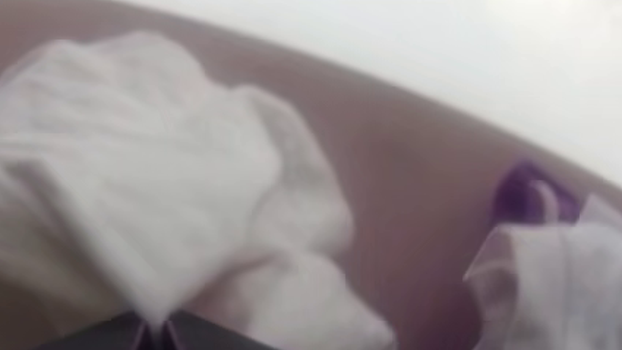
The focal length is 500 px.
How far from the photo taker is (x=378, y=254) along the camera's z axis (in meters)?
0.231

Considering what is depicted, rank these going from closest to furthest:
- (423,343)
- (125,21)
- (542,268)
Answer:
(542,268), (423,343), (125,21)

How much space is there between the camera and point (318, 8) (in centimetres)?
27.7

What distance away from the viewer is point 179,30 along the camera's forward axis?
10.21 inches

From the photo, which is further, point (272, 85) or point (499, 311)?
point (272, 85)

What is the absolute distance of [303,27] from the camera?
0.889 ft

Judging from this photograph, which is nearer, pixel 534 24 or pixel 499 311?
pixel 499 311

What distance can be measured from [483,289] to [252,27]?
0.584 ft

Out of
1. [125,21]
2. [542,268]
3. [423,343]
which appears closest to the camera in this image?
[542,268]

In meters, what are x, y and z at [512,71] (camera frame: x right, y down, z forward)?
(0.124, -0.060, 0.279)

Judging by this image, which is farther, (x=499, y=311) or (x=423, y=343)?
(x=423, y=343)

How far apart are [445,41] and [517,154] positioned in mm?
75

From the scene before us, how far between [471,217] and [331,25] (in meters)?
0.126

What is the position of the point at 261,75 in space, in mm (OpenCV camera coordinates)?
(-24, -51, 255)

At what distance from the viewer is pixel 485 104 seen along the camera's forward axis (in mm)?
268

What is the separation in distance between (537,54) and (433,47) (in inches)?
2.97

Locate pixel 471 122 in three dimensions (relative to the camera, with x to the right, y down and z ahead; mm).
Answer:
(88, -28, 261)

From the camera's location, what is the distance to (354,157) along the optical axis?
0.246 meters

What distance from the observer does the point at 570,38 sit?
30.1 centimetres

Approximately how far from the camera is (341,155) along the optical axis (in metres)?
0.245

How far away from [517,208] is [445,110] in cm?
6.7

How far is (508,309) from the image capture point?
0.165 meters

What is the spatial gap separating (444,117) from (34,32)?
23.4 centimetres
